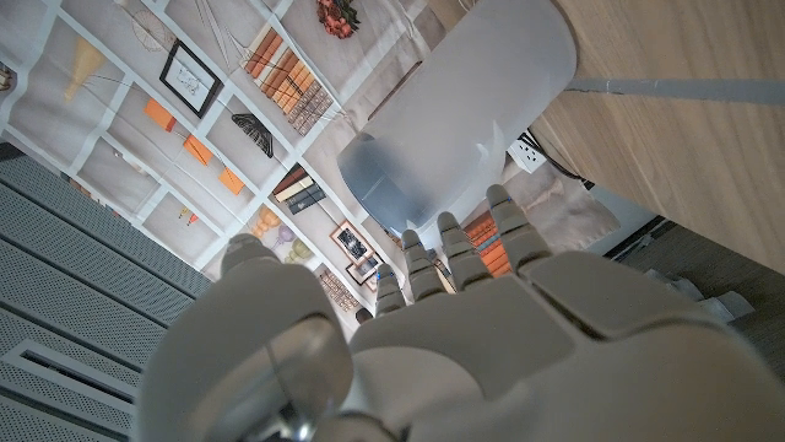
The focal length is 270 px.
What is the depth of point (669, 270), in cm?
136.1
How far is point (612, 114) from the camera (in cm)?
30.4
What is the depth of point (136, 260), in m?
1.350
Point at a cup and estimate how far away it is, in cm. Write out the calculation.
Pixel: (472, 111)
Edge pixels: (417, 69), (506, 150)
Apparent size = sqrt((506 - 417)^2 + (150 - 69)^2) = 120 px
Actual size: about 12.8 cm
Distance from the camera = focal length * actual size / apparent size = 270 * 12.8 / 120 = 28.8 cm
